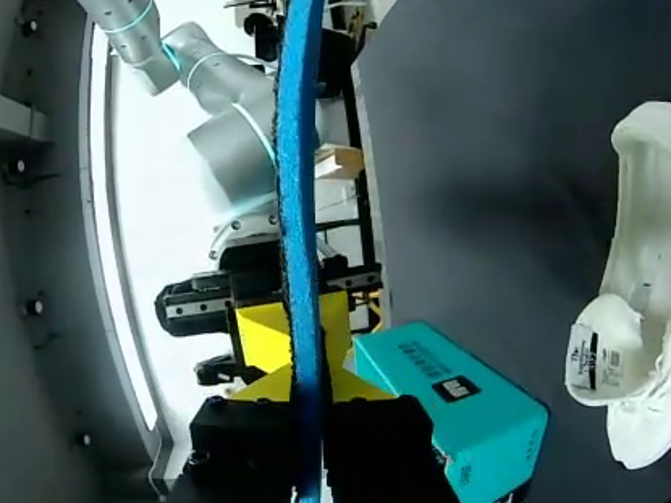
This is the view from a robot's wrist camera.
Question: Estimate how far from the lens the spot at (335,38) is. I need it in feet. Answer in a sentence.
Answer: It's 7 feet away.

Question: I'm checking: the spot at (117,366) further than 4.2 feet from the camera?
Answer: yes

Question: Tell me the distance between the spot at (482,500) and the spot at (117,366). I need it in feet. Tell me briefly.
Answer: 11 feet

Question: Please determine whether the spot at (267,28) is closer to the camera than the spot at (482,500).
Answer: no

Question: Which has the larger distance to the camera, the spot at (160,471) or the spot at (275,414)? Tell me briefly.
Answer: the spot at (160,471)

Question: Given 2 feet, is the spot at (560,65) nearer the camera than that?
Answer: yes

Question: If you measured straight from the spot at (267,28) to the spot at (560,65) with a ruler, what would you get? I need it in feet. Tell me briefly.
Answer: About 7 feet, straight-line.

